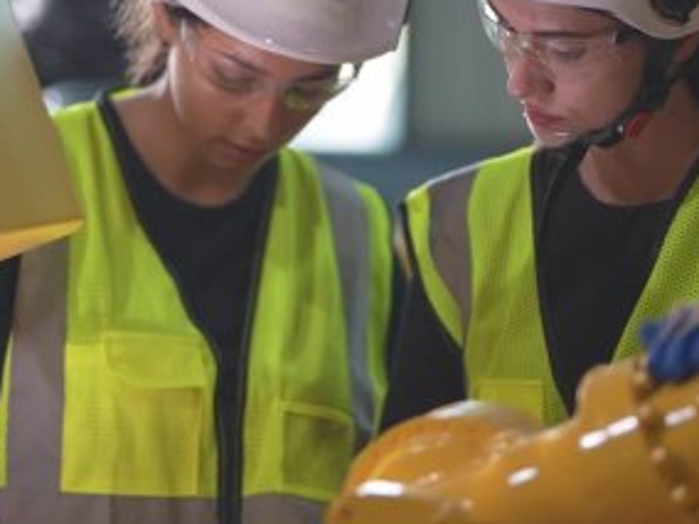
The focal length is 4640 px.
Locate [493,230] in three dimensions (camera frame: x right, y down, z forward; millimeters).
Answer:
(144, -32, 4643)

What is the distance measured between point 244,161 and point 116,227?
0.16 m

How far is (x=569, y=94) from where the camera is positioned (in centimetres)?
442

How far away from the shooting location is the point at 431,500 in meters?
3.15

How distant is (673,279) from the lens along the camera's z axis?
14.5ft

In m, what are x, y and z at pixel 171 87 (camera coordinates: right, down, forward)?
(-0.20, -0.19, 5.14)

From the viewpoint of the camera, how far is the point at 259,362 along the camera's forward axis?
5056mm

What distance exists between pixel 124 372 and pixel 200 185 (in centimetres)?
30

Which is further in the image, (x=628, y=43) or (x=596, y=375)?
(x=628, y=43)

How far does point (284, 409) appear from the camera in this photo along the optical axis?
16.7 feet

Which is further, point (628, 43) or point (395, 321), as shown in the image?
point (395, 321)

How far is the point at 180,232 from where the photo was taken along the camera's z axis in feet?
16.7

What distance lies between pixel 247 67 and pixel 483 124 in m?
25.7

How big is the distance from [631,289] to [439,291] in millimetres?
253

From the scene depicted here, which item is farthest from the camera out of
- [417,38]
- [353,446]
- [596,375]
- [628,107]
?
[417,38]

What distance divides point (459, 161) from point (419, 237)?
25.4 metres

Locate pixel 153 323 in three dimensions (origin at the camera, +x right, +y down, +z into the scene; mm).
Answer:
(-209, 66, 4970)

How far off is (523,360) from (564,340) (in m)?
0.05

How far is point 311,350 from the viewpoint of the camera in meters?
5.14

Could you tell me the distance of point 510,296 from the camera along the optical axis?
4585 millimetres

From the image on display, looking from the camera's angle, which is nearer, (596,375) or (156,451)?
(596,375)

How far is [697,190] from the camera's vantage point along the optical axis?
448 centimetres

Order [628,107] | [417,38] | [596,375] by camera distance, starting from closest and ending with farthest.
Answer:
1. [596,375]
2. [628,107]
3. [417,38]
